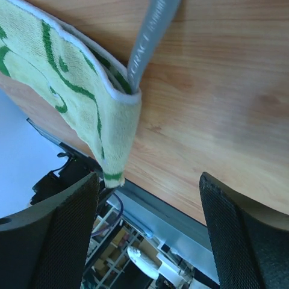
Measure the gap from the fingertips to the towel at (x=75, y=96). ~109 mm
